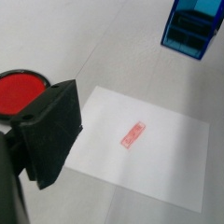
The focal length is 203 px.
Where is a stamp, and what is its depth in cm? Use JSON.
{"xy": [194, 24], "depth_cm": 12.4}
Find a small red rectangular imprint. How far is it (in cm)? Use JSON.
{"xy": [132, 135], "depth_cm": 22.1}
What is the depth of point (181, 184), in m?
0.20
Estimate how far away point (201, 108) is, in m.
0.26
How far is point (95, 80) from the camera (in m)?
0.26
